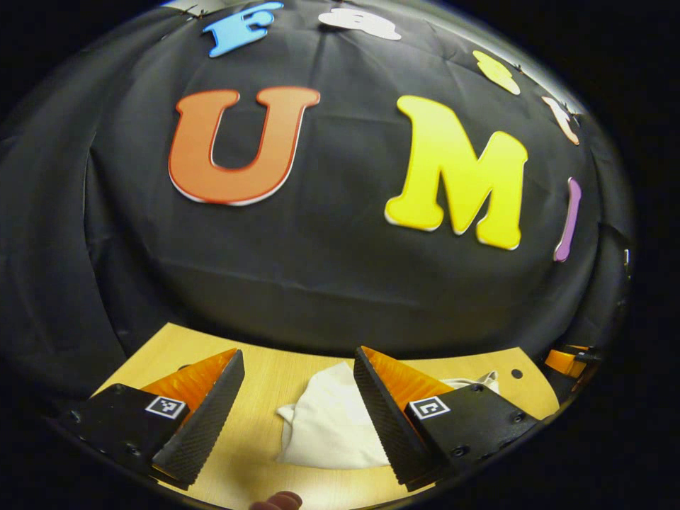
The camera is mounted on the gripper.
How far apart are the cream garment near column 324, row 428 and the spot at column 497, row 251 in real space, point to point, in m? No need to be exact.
0.52
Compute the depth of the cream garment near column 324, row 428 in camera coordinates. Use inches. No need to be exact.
11
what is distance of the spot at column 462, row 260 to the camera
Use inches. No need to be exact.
16
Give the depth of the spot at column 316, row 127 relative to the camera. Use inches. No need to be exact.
13
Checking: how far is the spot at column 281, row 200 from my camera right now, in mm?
355
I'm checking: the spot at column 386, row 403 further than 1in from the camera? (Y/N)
Y.
